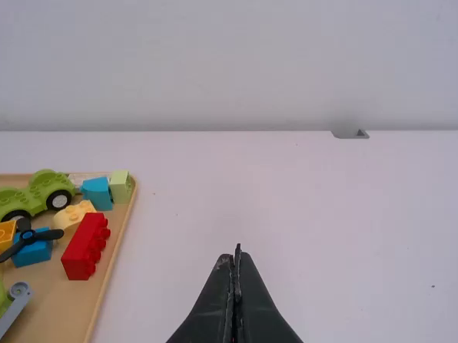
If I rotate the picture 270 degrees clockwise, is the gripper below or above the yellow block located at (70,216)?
above
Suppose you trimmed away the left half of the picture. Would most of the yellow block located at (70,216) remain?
no
